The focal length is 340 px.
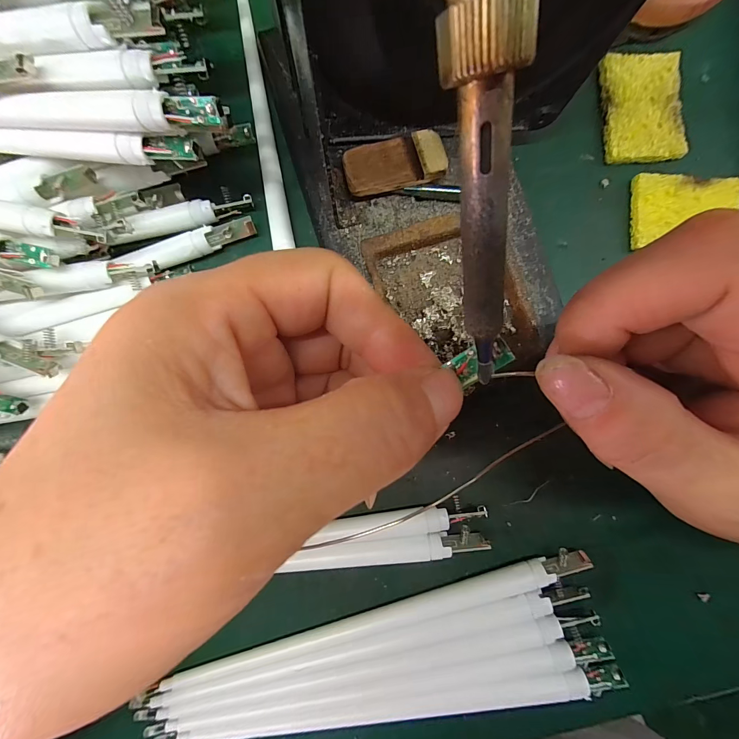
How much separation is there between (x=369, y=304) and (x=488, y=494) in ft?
0.42

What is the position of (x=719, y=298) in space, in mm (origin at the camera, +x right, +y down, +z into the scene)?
(67, -14, 65)

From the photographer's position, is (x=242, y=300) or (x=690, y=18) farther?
(x=690, y=18)

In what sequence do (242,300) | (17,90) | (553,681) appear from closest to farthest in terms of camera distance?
(242,300) < (17,90) < (553,681)

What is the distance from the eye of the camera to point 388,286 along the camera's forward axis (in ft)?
0.56

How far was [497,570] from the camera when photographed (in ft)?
0.53

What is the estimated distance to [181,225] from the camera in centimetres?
15.9

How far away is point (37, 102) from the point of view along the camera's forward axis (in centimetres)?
12.1

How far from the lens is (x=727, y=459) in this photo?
0.255 ft

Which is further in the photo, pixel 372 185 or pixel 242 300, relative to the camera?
pixel 372 185

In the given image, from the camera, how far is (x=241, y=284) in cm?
7.5

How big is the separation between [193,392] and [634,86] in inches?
10.03

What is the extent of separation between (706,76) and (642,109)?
0.160ft

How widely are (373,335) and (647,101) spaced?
0.700 ft

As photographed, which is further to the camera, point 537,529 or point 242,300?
point 537,529

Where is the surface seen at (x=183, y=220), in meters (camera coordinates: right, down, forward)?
(-0.087, -0.069, 0.159)

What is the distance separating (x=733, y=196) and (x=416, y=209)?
0.540 feet

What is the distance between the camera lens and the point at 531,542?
0.17 m

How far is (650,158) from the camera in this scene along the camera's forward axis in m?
0.18

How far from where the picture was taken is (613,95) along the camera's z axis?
17.7cm

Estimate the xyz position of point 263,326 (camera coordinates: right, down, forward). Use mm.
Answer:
(-25, -10, 80)

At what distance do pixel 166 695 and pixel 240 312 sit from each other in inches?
7.24

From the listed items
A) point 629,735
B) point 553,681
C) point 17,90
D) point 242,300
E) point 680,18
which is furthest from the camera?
point 629,735
